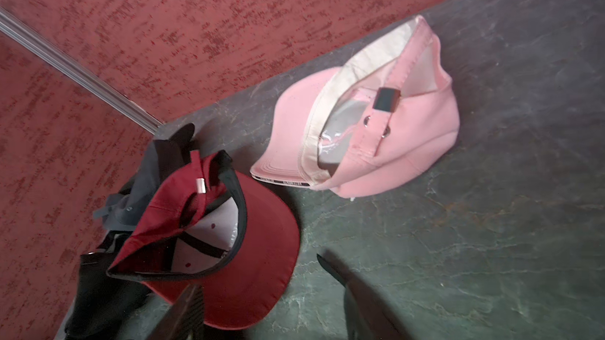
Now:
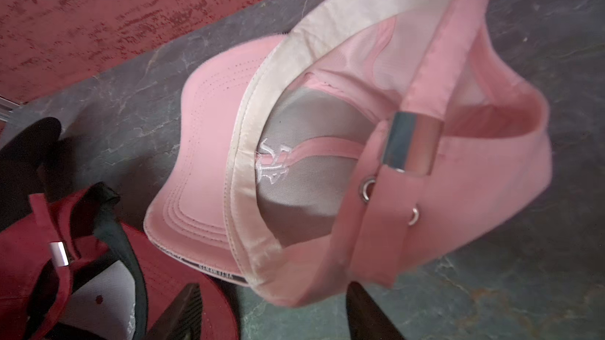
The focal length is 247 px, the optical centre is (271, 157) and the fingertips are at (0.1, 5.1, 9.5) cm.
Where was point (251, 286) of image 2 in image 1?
[311, 187]
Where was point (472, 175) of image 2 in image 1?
[412, 112]
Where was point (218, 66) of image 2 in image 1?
[300, 87]
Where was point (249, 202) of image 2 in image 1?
[312, 162]
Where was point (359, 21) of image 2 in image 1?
[385, 57]
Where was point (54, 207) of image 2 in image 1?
[201, 159]
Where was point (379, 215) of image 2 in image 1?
[369, 131]
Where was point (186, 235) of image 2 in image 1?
[275, 173]
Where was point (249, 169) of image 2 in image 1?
[314, 147]
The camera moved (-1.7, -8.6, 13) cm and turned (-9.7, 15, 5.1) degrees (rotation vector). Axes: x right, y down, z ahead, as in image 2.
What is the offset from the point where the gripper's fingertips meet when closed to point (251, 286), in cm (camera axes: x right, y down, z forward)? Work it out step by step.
Same point in image 1: (311, 187)
Lens distortion: small
With the camera's turn undone = (311, 187) rotated by (9.7, -15, -5.1) degrees = (246, 144)
Disparity in y = 144 - 286 = -142 px
Pixels from centre = 144 - 157 = -13 px
Depth = (focal length × move down - pixels from centre × move ahead) / disparity = (247 × (-8.6) - (-13) × 13) / (-142) = (-2124.2 - (-169)) / (-142) = -1955.2 / (-142) = 13.8 cm
Right of the camera ≈ -1.1 cm
Down from the camera ≈ 6.6 cm
From the fingertips = (right, down, depth) - fingertips = (-1.1, 6.6, 13.8) - (0.1, 5.1, 9.5) = (-1.2, 1.5, 4.3) cm
If I closed now, would that point be between the fingertips? no
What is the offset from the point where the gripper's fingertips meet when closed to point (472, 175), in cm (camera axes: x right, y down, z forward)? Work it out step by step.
Same point in image 1: (412, 112)
Lens distortion: small
With the camera's turn undone = (412, 112) rotated by (9.7, -15, -5.1) degrees = (334, 65)
Disparity in x = 334 - 472 = -138 px
Pixels from centre = 334 - 271 = 63 px
Depth = (focal length × move right - pixels from centre × move ahead) / disparity = (247 × (-1.7) - 63 × 13) / (-138) = (-419.9 - 819) / (-138) = -1238.9 / (-138) = 9.0 cm
Right of the camera = (x - centre x) × depth / focal length = (472 - 271) × 9.0 / 247 = 7.3 cm
Down from the camera = (y - centre y) × depth / focal length = (175 - 157) × 9.0 / 247 = 0.7 cm
From the fingertips = (right, down, depth) - fingertips = (7.3, 0.7, 9.0) - (0.1, 5.1, 9.5) = (7.2, -4.4, -0.5) cm
If I closed now, would that point be between the fingertips? no
